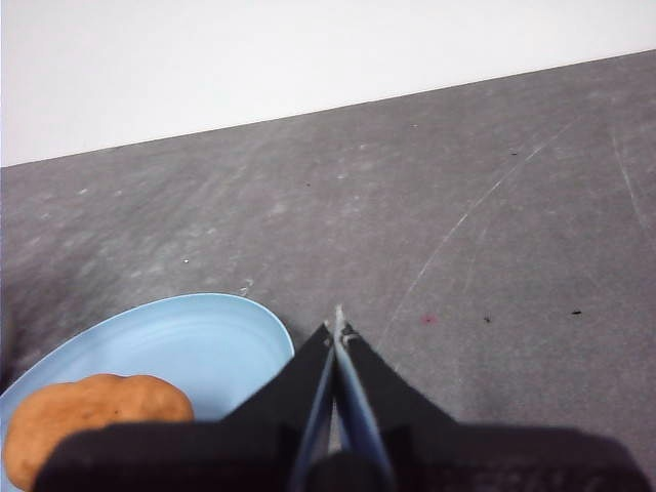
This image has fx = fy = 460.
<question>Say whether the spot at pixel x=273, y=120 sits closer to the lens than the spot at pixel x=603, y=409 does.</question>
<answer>no</answer>
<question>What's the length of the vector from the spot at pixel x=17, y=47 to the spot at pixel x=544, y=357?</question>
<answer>93.2 cm</answer>
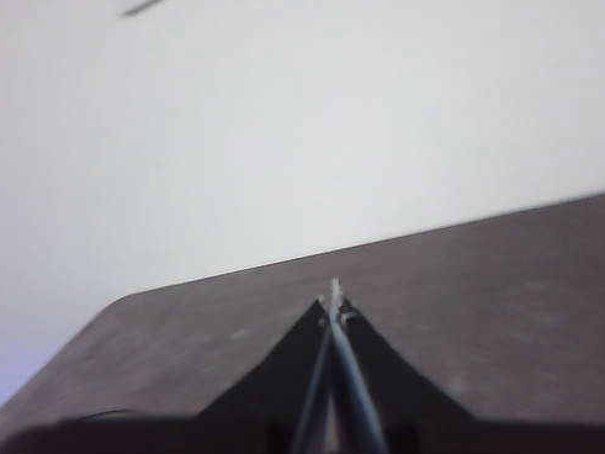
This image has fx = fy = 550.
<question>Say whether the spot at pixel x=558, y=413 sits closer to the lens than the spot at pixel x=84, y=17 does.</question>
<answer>yes</answer>
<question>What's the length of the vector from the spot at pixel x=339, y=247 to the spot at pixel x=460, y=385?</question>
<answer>41.3 cm</answer>
